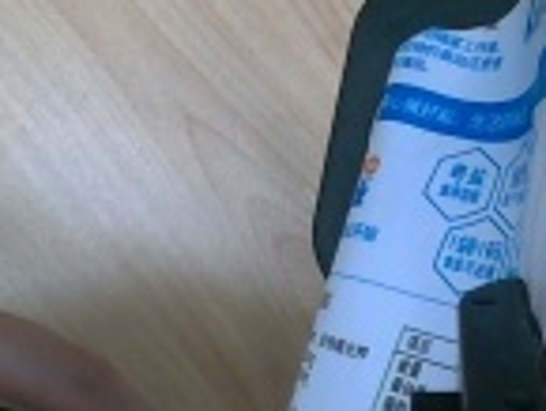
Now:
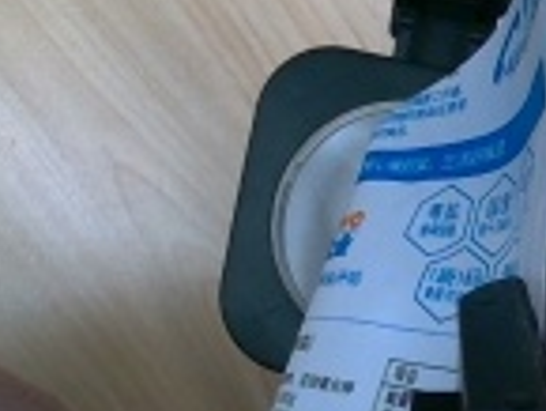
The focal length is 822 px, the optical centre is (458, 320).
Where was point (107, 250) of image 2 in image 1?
[179, 206]
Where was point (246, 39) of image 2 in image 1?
out of view
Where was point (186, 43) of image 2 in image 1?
out of view
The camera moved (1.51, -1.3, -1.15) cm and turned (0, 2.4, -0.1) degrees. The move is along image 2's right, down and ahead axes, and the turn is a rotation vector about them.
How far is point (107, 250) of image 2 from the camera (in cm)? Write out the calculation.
In image 1: (179, 206)
Lens distortion: small
Without the rotation = (179, 206) rotated by (0, -2.4, 0.1) degrees = (140, 204)
Shift in y = 204 − 250 = -46 px
Pixels from centre = 204 − 320 = -116 px
Depth = (focal length × move down − pixels from centre × move ahead) ÷ shift = (822 × (-1.3) − (-116) × (-1.15)) ÷ (-46) = (-1068.6 − 133.4) ÷ (-46) = -1202 ÷ (-46) = 26.1 cm
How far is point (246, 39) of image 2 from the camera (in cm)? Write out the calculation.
In image 1: out of view, so can't triangulate
Estimated depth ≈ 25.8 cm
